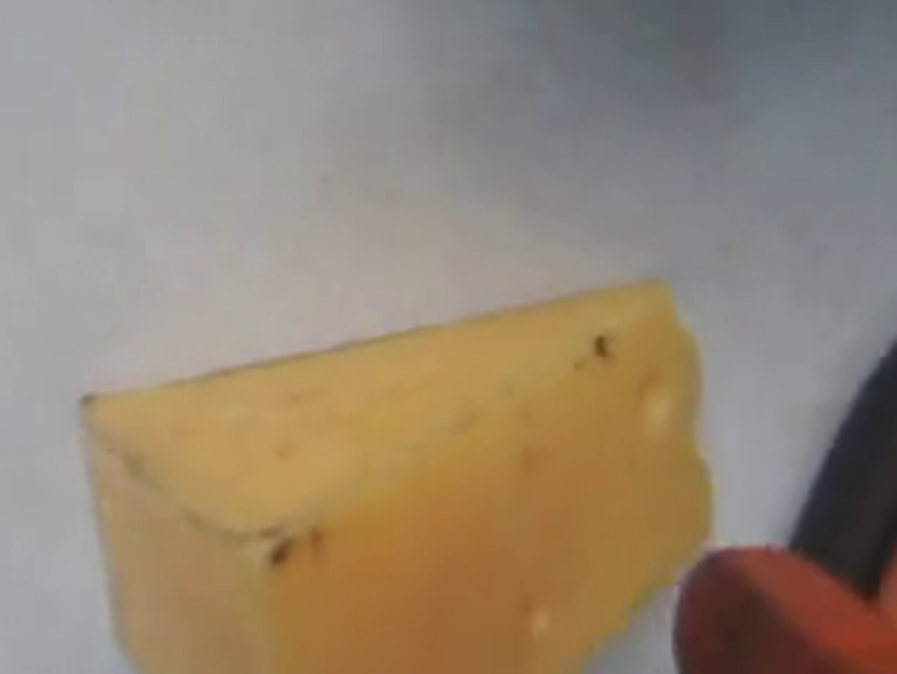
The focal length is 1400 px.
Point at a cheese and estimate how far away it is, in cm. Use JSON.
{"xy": [375, 544], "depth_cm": 11.9}
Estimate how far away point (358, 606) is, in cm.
11.8
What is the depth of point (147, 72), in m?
0.15
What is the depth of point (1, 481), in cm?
16.1
